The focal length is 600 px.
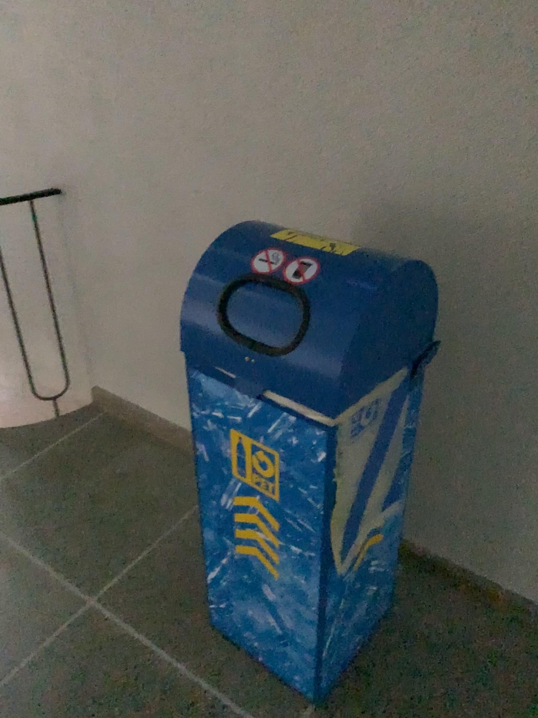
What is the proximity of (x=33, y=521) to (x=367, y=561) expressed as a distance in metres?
1.15

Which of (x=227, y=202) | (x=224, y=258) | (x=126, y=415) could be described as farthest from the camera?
(x=126, y=415)

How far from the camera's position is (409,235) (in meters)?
1.41

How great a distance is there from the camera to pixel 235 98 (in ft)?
5.02

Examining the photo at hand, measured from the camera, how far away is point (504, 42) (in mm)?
1118

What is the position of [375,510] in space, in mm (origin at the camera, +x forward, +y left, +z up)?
(1365, -247, -365)

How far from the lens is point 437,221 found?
4.43 feet

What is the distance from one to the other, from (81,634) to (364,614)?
772 millimetres

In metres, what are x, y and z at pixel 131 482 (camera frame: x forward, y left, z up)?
(2.15, 0.49, -0.47)

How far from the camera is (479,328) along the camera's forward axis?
140 centimetres

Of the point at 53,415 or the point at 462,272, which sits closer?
the point at 462,272

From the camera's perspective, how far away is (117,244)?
2074 millimetres

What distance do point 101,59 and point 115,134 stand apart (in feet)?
0.70

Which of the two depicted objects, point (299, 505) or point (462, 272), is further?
point (462, 272)

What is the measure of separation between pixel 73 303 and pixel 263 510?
152 cm

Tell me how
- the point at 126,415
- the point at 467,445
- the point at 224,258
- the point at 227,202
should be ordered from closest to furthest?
the point at 224,258 → the point at 467,445 → the point at 227,202 → the point at 126,415

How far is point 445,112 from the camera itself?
4.05ft

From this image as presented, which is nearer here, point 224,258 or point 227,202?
point 224,258

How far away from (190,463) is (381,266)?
4.63 ft

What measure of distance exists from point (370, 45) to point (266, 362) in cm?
74

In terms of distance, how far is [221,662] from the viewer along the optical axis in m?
1.56

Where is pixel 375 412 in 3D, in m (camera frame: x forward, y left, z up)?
(1.16, -0.21, -0.12)

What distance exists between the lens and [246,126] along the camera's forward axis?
60.8 inches
